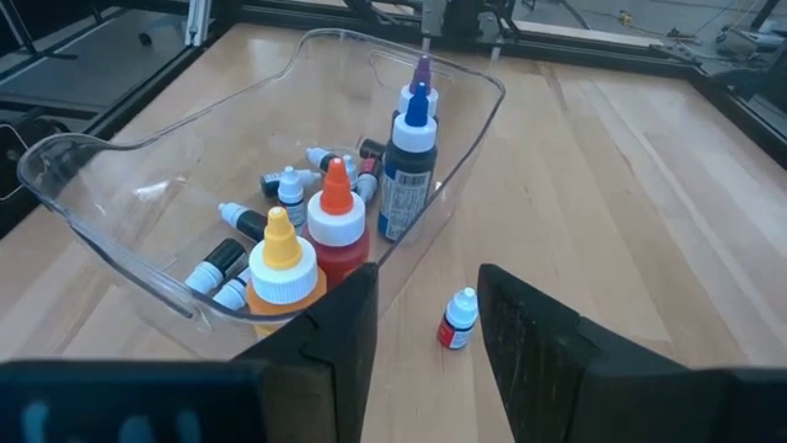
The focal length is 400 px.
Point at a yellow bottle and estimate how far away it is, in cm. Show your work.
Location: (288, 283)
Opposite edges: (248, 259), (316, 264)
Apparent size = √((316 - 248)² + (264 - 259)²) = 68 px
Real size ≈ 2.6 cm
Distance = focal length × real size / apparent size = 400 × 2.6 / 68 = 15.3 cm
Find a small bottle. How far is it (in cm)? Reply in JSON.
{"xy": [460, 318], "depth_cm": 22.7}
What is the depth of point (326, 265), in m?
0.19
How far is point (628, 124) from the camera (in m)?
0.49
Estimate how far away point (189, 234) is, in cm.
29.0
